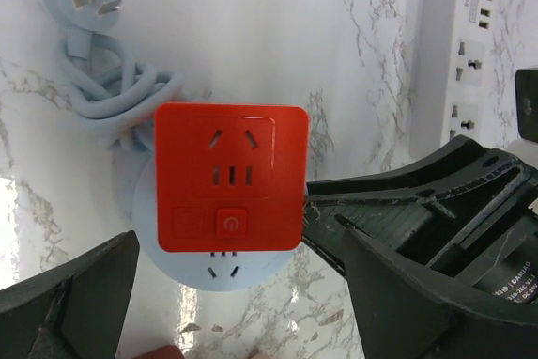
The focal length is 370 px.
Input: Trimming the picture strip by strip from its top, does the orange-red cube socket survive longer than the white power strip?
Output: Yes.
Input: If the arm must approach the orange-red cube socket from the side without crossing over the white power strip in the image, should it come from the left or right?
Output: Left.
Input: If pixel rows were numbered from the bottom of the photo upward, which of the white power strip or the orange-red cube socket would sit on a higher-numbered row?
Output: The white power strip.
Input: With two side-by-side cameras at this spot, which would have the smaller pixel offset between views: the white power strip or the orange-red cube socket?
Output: The white power strip.
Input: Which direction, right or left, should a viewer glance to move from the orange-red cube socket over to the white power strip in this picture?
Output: Right.
